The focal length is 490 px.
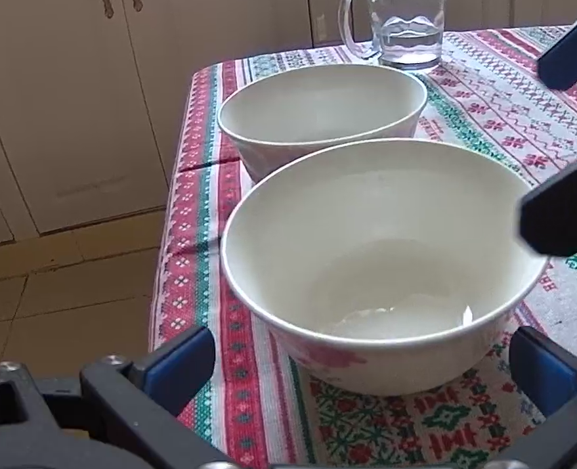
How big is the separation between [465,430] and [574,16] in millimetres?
1184

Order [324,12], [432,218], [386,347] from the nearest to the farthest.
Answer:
[386,347], [432,218], [324,12]

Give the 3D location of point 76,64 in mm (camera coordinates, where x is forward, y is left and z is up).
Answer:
(921, 457, 346)

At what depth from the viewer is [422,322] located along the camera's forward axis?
0.618 feet

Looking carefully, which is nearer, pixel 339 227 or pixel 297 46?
pixel 339 227

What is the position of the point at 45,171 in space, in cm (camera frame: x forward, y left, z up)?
(104.9, 57.7, 14.1)

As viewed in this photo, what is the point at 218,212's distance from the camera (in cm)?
27.9

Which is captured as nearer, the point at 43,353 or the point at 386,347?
the point at 386,347

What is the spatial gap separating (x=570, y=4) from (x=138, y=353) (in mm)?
1258

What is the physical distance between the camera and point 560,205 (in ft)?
0.311

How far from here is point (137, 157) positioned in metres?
1.066

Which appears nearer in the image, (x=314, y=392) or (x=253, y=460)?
(x=253, y=460)

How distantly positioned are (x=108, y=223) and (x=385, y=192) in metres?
1.059

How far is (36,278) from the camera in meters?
1.177

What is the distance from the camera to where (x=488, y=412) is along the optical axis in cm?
15.2

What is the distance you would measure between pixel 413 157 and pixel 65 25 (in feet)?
3.056

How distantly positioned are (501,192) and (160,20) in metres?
0.899

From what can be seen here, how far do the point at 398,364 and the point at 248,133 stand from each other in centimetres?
17.5

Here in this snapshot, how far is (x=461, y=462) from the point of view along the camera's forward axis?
141 mm

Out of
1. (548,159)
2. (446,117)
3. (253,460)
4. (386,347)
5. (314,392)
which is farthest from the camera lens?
(446,117)

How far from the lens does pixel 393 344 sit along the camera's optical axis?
0.120 m

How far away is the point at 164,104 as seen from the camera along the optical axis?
100.2 centimetres

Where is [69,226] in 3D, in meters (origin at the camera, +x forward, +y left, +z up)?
(1.143, 0.550, 0.016)
